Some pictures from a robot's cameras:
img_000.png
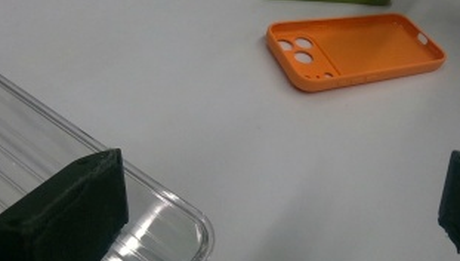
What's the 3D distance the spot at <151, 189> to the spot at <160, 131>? My estimate is 4cm.
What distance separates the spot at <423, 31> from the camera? Approximately 31cm.
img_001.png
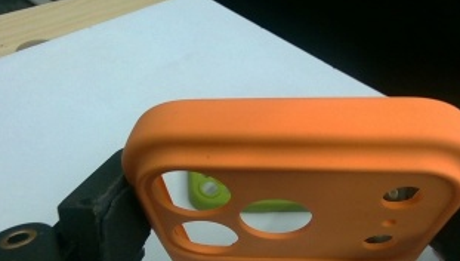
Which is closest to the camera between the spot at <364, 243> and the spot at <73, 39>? The spot at <364, 243> is closest.
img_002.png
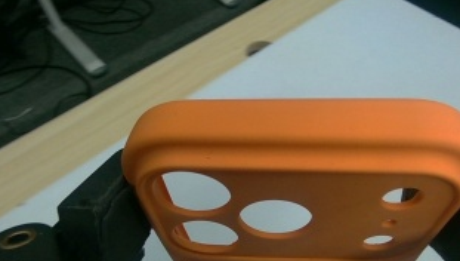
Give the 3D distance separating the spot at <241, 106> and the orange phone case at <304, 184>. Somewhere around 2cm.
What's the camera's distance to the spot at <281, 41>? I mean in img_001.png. It's 47cm away.
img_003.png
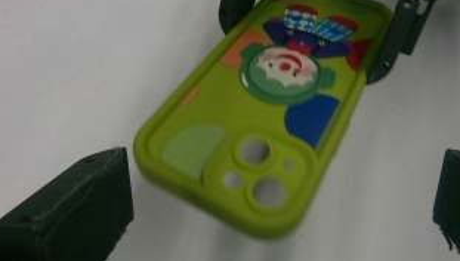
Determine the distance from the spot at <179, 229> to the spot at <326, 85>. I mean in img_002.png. ~36cm
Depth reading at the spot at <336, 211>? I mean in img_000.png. 18cm or so.
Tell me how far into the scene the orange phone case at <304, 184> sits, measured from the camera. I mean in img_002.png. Estimated at 6cm.
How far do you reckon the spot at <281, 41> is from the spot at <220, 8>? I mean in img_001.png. Best guess: 11cm.
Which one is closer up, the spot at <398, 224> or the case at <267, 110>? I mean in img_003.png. I'd say the case at <267, 110>.
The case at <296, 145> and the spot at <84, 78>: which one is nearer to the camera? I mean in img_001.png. The case at <296, 145>.
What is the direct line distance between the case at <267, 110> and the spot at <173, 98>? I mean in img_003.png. Looks like 4cm.
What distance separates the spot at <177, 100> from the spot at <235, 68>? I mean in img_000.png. The distance is about 6cm.
